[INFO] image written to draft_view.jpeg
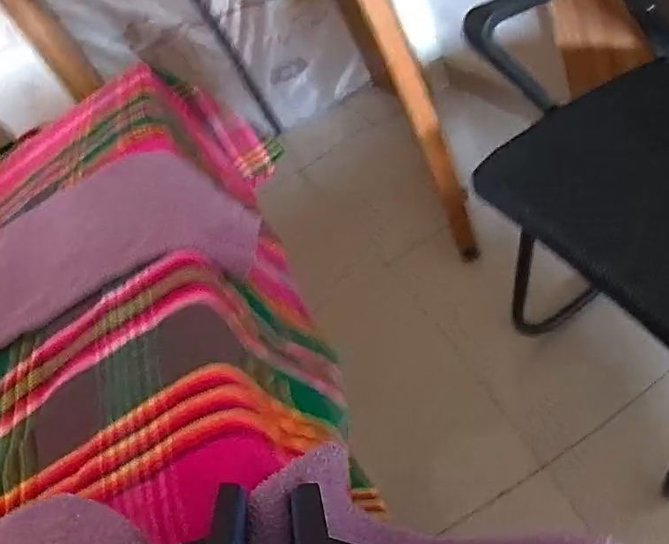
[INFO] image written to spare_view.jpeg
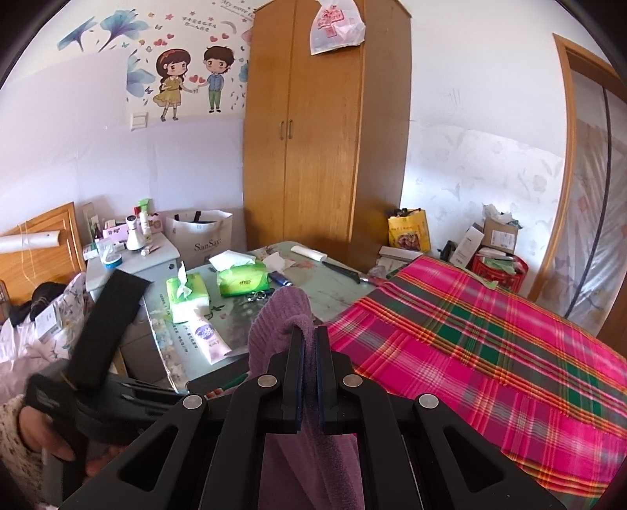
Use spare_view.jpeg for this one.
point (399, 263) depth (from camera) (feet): 4.3
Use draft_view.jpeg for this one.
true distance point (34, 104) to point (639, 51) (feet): 4.7
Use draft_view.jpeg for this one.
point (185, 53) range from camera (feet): 5.4
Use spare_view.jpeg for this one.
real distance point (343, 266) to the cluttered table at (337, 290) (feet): 0.5
